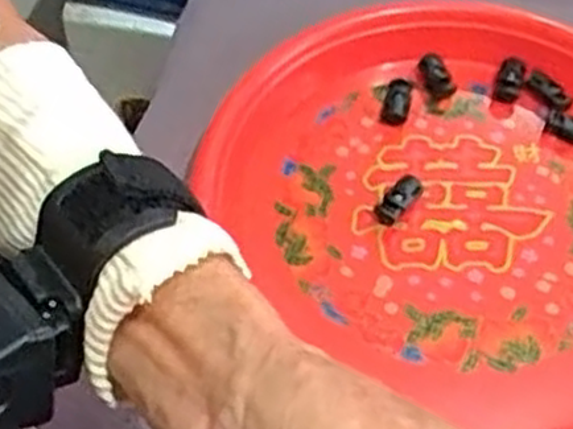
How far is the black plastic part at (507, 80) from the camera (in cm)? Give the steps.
Endpoints: (517, 58), (502, 103)
Real size: about 2.6 cm
Apparent size = sqrt((517 - 502)^2 + (103 - 58)^2) = 47 px
Focal length: about 920 px
Distance from the camera = focal length * real size / apparent size = 920 * 2.6 / 47 = 50.9 cm
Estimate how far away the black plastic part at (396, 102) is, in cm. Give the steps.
Endpoints: (402, 78), (391, 126)
Real size: about 2.7 cm
Apparent size = sqrt((402 - 391)^2 + (126 - 78)^2) = 49 px
Distance from the camera = focal length * real size / apparent size = 920 * 2.7 / 49 = 50.7 cm
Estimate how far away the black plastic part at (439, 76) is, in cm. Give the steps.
Endpoints: (423, 55), (447, 98)
Real size: about 2.8 cm
Apparent size = sqrt((447 - 423)^2 + (98 - 55)^2) = 49 px
Distance from the camera = focal length * real size / apparent size = 920 * 2.8 / 49 = 52.6 cm
